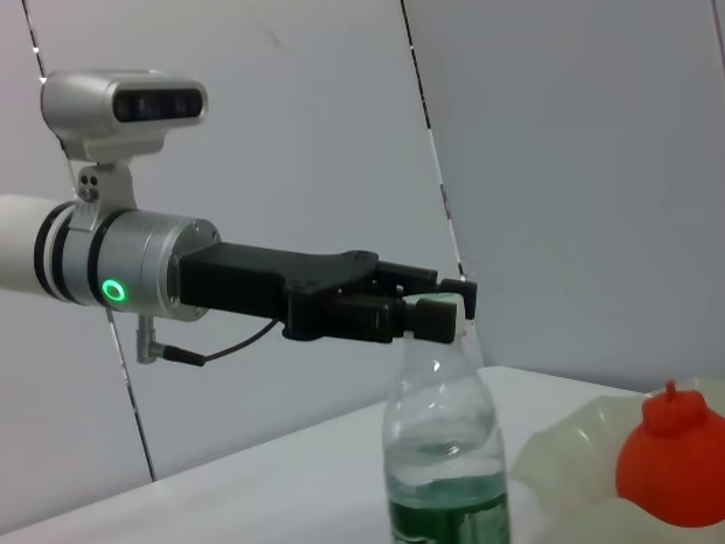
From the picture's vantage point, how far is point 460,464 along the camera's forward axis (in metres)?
0.368

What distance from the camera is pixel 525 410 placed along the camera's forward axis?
0.790 metres

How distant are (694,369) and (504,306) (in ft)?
0.863

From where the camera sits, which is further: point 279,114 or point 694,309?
point 279,114

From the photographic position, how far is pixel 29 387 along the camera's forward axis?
81.2 cm

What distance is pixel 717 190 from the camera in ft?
2.105

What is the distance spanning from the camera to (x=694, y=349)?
0.701 meters

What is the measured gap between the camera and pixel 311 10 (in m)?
0.904

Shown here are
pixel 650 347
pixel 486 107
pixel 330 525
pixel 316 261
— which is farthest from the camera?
pixel 486 107

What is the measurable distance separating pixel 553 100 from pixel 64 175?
0.473m

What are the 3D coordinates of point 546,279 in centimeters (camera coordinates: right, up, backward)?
(19.1, -0.8, -85.7)

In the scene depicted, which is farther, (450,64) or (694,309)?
(450,64)

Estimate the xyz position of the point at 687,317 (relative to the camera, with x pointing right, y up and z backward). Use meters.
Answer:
(0.276, -0.039, -0.700)

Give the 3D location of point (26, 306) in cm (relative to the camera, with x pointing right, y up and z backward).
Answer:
(-32.2, -3.4, -81.1)

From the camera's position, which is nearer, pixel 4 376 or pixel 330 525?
pixel 330 525

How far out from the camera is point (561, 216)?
0.811m

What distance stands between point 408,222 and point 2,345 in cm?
44.4

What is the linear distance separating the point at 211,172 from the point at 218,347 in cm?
18.4

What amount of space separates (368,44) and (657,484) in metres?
0.617

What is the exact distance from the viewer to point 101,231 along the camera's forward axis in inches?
17.39

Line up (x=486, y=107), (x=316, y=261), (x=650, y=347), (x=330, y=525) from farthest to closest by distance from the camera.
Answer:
(x=486, y=107) → (x=650, y=347) → (x=330, y=525) → (x=316, y=261)

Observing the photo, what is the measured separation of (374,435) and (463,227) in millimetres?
278

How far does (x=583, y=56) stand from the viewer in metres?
0.735
